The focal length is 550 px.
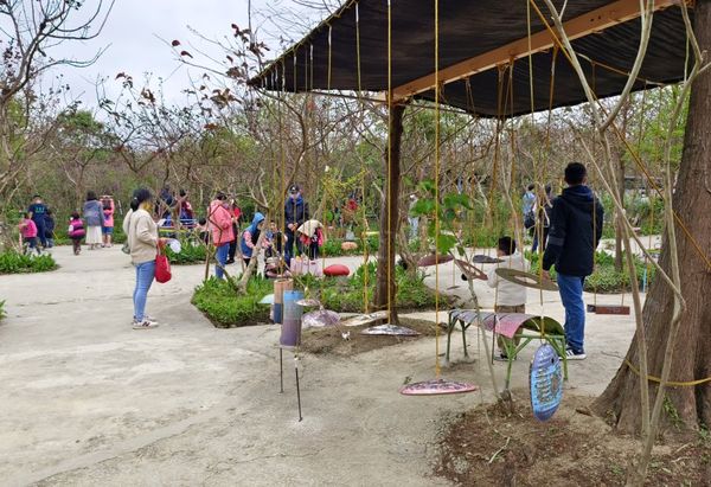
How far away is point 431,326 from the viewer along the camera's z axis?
5816 mm

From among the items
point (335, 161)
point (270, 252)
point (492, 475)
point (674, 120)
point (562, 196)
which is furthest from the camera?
point (335, 161)

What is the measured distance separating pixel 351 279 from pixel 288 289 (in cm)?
449

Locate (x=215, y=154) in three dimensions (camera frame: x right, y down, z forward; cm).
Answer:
(-286, -181, 1120)

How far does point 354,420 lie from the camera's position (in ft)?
11.5

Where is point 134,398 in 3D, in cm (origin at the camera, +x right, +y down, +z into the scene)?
(-161, 113, 400)

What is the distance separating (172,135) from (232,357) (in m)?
6.78

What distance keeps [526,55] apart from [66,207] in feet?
67.0

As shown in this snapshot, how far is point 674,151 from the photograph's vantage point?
8.51 metres

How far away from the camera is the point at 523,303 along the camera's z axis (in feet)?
15.6

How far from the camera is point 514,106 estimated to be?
6.10m

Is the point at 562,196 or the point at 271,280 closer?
the point at 562,196

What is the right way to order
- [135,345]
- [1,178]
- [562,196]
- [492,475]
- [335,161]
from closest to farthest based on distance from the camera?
[492,475]
[562,196]
[135,345]
[1,178]
[335,161]

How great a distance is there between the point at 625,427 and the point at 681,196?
1.27 metres

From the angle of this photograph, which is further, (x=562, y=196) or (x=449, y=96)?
(x=449, y=96)

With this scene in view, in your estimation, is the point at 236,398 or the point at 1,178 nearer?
the point at 236,398

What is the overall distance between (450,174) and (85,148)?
15628 millimetres

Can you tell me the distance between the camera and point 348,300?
7133mm

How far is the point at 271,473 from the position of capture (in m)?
2.83

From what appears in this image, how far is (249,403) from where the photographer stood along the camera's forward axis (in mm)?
3852

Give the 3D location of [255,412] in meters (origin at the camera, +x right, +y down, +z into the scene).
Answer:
(-0.67, 1.13, 3.67)

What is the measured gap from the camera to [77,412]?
3.74 metres

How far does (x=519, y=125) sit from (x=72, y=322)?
7.86 m
